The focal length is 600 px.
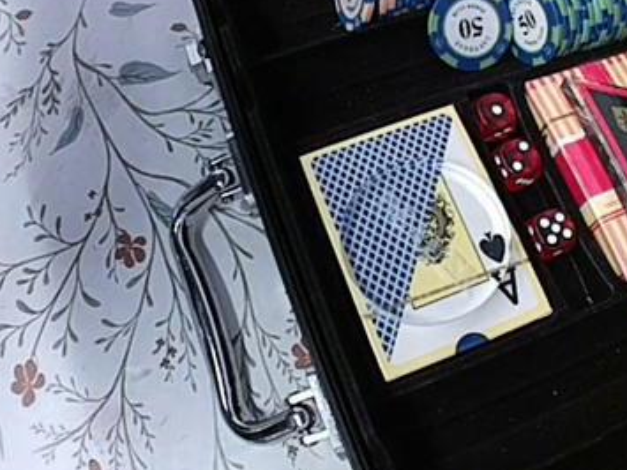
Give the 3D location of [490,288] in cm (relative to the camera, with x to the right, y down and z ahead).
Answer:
(6.1, 1.9, 20.1)

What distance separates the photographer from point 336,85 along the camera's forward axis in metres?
0.252

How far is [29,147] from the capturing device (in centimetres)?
27.1

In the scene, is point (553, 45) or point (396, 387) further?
point (553, 45)

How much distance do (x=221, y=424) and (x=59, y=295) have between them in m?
0.091

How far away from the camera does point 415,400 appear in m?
0.201

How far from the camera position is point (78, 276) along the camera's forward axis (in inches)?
9.74

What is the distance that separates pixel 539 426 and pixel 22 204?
243 mm

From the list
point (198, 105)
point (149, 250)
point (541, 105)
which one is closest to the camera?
point (541, 105)

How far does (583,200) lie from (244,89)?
0.139 m

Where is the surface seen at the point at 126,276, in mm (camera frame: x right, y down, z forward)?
(-79, 17, 246)

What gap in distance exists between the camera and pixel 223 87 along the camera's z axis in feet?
0.759

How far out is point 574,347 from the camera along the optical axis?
0.210 metres

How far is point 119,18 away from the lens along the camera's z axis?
291mm

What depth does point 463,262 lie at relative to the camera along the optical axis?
20.5 centimetres

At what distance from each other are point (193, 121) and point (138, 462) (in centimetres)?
14.8

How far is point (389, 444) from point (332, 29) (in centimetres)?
18.5

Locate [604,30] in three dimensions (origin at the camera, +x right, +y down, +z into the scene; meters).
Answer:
(0.124, -0.089, 0.228)

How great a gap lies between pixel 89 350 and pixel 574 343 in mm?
194

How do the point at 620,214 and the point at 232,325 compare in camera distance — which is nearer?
the point at 620,214

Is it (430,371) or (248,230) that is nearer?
(430,371)

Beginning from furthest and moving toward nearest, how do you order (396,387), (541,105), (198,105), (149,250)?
1. (198,105)
2. (149,250)
3. (541,105)
4. (396,387)

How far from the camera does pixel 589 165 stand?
0.713ft
